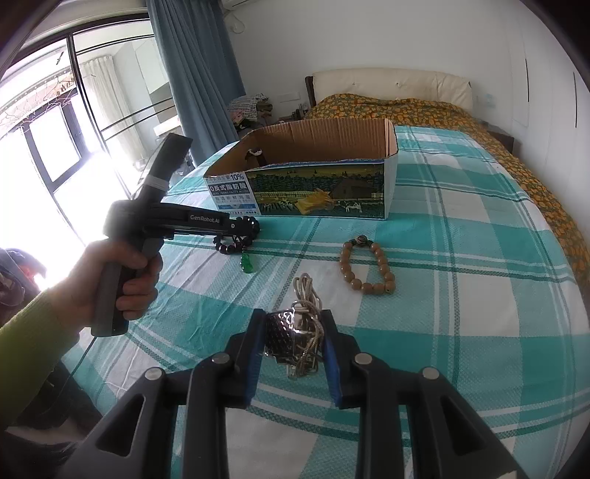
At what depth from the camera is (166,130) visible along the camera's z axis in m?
2.137

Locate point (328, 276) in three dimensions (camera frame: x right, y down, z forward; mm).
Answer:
(40, 22, 236)

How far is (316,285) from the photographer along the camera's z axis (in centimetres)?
23.1

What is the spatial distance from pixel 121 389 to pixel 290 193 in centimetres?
33.5

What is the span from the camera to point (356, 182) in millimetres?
254

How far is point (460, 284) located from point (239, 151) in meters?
0.435

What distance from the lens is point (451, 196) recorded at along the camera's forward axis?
28.1 cm

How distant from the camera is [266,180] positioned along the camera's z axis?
293 millimetres

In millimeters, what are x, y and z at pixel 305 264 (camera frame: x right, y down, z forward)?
(16, 11, 255)

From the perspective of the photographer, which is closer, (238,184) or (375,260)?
(375,260)

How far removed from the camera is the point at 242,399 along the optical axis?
0.204 ft

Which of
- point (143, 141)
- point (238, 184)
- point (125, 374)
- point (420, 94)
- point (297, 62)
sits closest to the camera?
point (125, 374)

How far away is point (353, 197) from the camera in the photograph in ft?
0.888

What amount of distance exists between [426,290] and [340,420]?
5.65 inches

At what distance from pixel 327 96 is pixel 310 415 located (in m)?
2.462

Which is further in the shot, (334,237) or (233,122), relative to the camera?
(233,122)

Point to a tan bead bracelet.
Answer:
(369, 265)

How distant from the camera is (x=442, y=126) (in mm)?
1347
